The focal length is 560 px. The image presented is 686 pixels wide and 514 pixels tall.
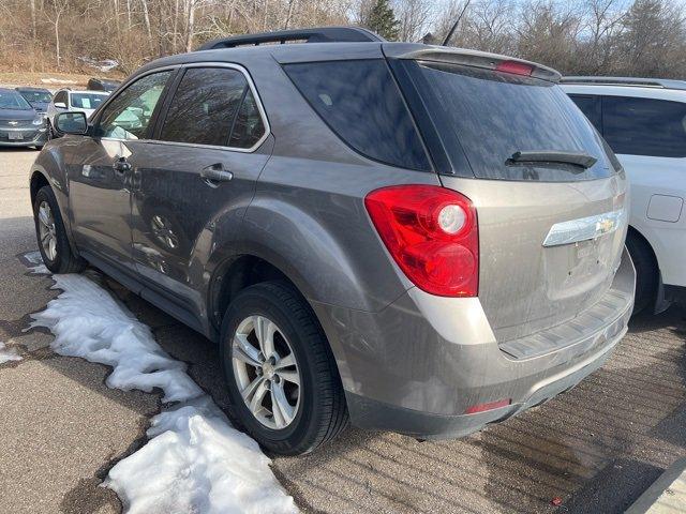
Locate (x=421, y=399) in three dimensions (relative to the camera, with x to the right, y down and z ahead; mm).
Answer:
(284, 517, 2035)

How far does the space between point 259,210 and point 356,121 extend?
0.56m

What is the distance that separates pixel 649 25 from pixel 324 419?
56.3 m

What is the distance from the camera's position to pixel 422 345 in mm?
1974

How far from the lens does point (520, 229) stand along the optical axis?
82.0 inches

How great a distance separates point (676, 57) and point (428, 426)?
5340 centimetres

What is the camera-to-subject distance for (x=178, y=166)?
9.84 ft

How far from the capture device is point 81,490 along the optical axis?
7.55ft

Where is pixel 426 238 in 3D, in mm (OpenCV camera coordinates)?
(290, -66, 1969)

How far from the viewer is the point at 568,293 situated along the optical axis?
2.36 m

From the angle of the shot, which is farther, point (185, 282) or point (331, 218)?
point (185, 282)

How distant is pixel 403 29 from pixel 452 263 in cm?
5510

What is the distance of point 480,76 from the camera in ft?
7.76

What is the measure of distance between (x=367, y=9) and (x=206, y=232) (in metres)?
52.6

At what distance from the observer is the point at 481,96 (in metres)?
2.29

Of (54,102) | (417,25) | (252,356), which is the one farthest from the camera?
(417,25)

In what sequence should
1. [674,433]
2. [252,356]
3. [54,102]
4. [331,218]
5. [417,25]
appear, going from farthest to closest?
1. [417,25]
2. [54,102]
3. [674,433]
4. [252,356]
5. [331,218]

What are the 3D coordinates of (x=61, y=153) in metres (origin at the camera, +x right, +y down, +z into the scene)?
(-2.20, -0.81, 4.42)

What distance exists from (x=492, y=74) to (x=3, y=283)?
4149 millimetres

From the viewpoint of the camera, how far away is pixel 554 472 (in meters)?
2.67

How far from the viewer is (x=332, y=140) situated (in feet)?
7.50

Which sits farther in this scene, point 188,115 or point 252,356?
point 188,115

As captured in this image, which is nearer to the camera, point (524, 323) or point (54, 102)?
point (524, 323)
